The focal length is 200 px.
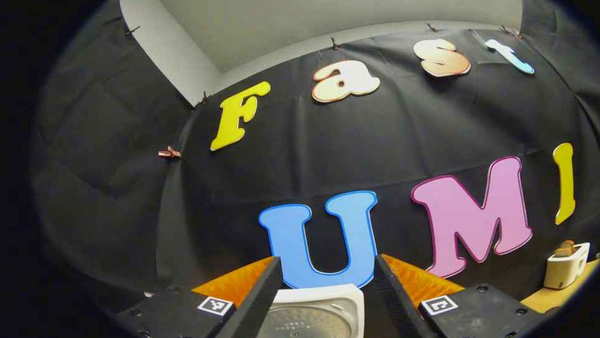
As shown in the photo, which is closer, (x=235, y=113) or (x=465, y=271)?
(x=465, y=271)

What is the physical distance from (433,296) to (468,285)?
488mm

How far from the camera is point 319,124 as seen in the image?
0.576 m

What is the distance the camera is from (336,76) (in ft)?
2.090

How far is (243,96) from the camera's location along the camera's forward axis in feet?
2.605

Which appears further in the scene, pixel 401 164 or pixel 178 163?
pixel 178 163

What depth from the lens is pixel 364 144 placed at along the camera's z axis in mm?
500

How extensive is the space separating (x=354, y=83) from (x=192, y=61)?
1951 mm

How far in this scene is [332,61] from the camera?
0.710 m

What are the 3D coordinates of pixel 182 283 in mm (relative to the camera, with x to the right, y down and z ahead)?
(-448, 458, 521)

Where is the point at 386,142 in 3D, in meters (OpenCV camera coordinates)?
(0.223, -0.080, 0.479)

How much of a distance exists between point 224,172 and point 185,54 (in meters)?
1.840

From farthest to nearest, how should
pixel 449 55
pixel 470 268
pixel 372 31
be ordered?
pixel 372 31, pixel 449 55, pixel 470 268

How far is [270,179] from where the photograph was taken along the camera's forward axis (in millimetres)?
571

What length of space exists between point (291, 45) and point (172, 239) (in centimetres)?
210.8

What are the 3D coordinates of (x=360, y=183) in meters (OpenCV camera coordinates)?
(0.145, 0.040, 0.467)

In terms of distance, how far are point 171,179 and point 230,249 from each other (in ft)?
1.469

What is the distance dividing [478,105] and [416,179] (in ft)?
1.108

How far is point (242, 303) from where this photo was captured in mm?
77

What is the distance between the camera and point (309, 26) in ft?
5.001

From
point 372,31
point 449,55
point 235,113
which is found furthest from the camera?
point 372,31

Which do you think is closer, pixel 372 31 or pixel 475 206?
pixel 475 206

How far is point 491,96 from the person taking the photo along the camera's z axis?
1.135 feet
